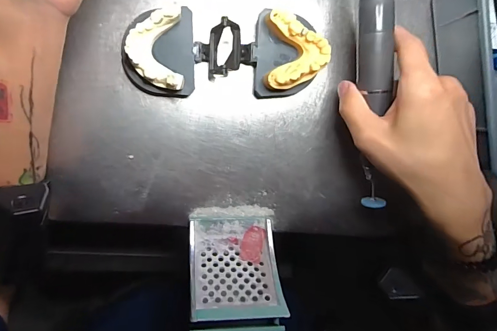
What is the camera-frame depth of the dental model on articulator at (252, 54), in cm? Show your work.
Edges: (122, 53), (300, 55)
Real span across the line of sight ≈ 14.9 cm
Apparent span = √((300 − 122)² + (55 − 53)²) = 178 px
Focal length ≈ 340 px
Depth = focal length × real span / apparent span = 340 × 14.9 / 178 = 28.5 cm
